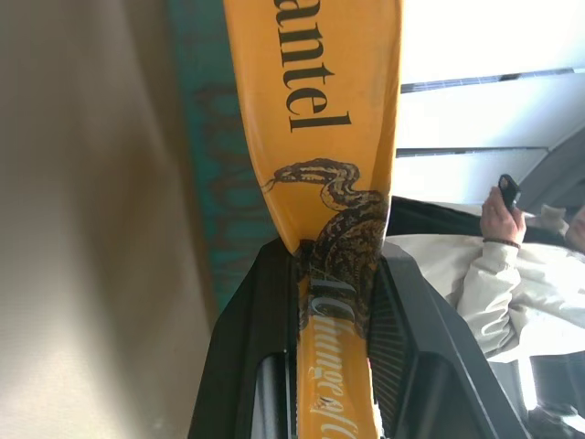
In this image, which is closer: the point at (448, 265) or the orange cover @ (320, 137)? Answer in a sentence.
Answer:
That's the orange cover @ (320, 137).
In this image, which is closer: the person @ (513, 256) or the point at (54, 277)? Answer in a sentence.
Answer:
That's the point at (54, 277).
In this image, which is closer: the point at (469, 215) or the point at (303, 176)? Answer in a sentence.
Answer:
That's the point at (303, 176).
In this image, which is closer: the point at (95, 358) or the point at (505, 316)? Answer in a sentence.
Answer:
That's the point at (95, 358).
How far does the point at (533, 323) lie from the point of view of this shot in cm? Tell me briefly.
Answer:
Looks like 79.3 cm.
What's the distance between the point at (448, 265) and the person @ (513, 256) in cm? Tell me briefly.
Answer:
Straight line: 13.9 cm.
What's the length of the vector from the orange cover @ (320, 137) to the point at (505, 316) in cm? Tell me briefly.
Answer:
Looks like 90.4 cm.
